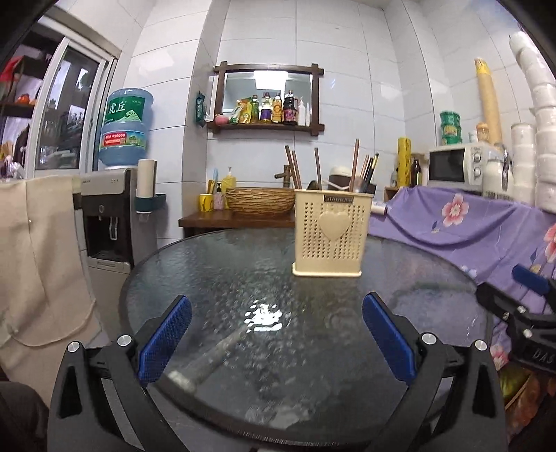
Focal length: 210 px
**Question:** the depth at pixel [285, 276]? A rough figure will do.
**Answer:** approximately 386 mm

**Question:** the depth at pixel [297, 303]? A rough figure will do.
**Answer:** approximately 294 mm

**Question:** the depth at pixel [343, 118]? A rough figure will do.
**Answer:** approximately 1302 mm

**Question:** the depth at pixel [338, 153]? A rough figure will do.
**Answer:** approximately 1360 mm

